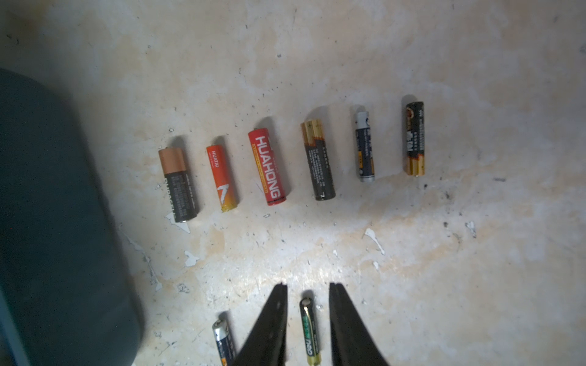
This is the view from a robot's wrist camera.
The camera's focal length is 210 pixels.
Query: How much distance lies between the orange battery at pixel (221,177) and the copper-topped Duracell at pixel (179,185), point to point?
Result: 2.9 centimetres.
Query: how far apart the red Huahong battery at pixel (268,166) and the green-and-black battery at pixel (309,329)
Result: 11.1 centimetres.
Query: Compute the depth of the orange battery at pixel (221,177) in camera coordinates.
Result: 14.0 centimetres.
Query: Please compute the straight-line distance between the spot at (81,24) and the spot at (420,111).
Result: 24.2 centimetres.
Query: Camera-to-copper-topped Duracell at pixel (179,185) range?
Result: 14.0 centimetres.
